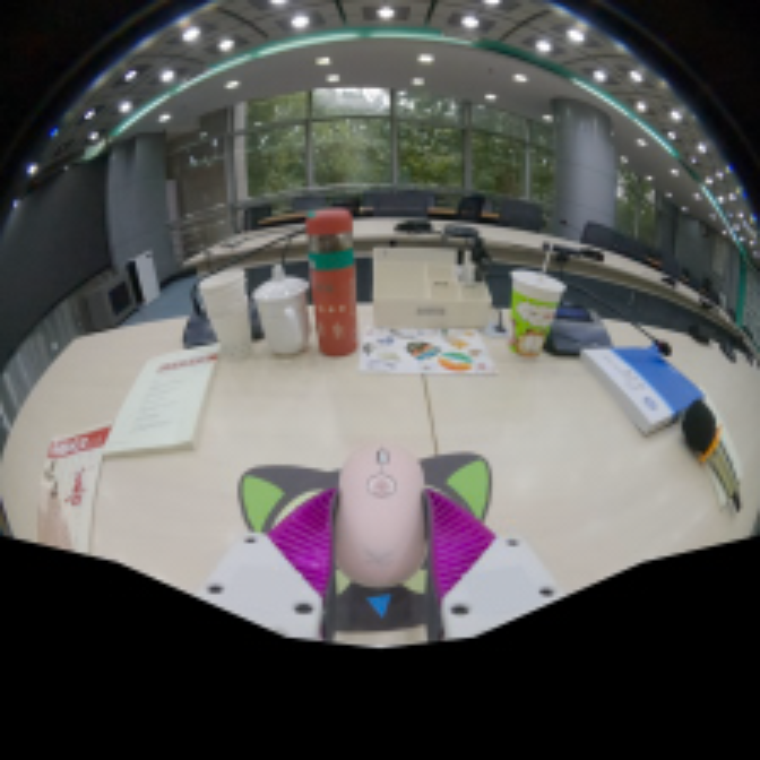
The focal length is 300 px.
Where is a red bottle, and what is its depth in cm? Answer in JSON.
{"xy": [330, 232], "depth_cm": 35.7}
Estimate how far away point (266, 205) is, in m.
3.835
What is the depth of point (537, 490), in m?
0.259
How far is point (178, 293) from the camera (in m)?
3.286
